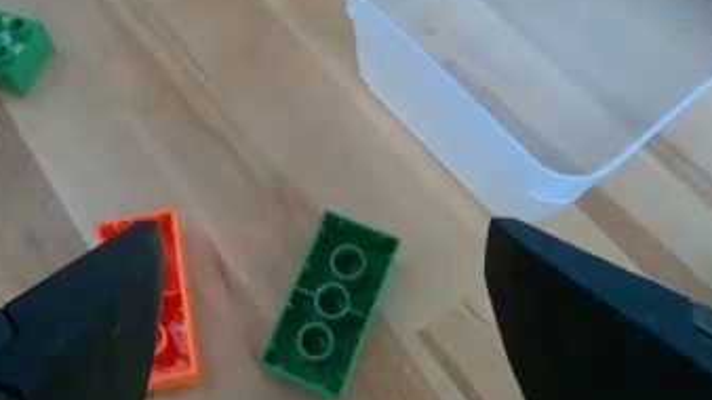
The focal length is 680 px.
Forward gap along the approach axis between gripper tips and the green block @ (319, 340)?
[a] 3.3 cm [b] 6.1 cm [c] 11.0 cm
[c] 11.0 cm
Forward gap along the approach axis between gripper tips and the red-orange block @ (173, 356)?
[a] 34.2 cm [b] 11.0 cm [c] 16.0 cm [d] 23.4 cm
[b] 11.0 cm
how do i move the hand so it points straight at the red-orange block @ (173, 356), left/right and up/down
[a] 4.5 cm right and 11.1 cm down [b] 4.5 cm left and 11.1 cm up [c] 4.5 cm right and 11.1 cm up [d] 4.5 cm left and 11.1 cm down
[d] 4.5 cm left and 11.1 cm down
